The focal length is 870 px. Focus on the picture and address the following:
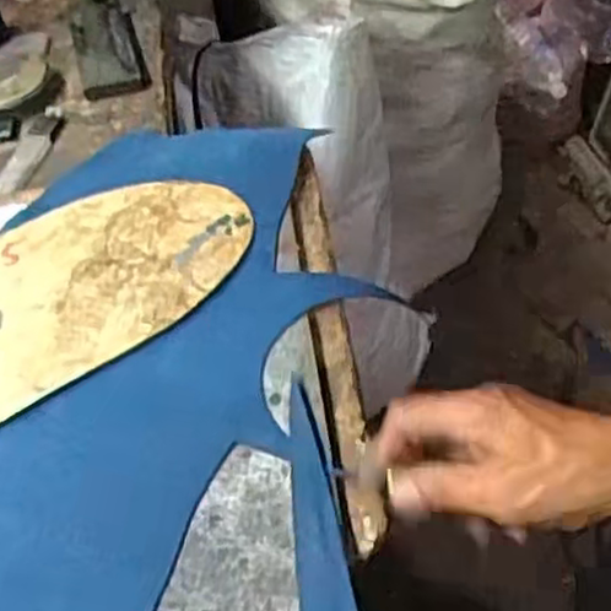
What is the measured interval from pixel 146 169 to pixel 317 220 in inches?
5.51

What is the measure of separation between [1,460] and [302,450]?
0.175 metres

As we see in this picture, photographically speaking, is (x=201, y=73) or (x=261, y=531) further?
(x=201, y=73)

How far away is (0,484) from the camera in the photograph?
0.520 m

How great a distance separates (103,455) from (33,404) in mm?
62

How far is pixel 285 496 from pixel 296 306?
124mm

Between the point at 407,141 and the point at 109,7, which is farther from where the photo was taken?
the point at 407,141

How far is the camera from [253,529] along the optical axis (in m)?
0.487

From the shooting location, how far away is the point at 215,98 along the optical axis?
114.1cm

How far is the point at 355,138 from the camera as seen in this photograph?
43.02 inches

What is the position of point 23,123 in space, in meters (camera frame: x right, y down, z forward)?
(-0.237, -0.155, 0.742)

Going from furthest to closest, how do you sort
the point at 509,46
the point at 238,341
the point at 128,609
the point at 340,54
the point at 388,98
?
the point at 509,46 > the point at 388,98 > the point at 340,54 > the point at 238,341 > the point at 128,609

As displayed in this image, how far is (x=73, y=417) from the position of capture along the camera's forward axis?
53.7 centimetres

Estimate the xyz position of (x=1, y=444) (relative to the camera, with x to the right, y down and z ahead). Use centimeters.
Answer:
(-17.7, 8.0, 53.3)

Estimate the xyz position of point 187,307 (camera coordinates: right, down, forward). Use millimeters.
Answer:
(-75, 0, 563)

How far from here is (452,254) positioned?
160.9 cm

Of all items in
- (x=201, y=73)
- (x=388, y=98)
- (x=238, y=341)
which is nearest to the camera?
(x=238, y=341)

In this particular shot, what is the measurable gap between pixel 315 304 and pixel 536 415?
0.183 m

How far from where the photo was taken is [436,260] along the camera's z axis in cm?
160.1

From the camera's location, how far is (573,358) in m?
1.620

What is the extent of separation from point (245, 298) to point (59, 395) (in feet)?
0.415

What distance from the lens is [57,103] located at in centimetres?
76.7

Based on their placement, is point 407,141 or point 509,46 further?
point 509,46
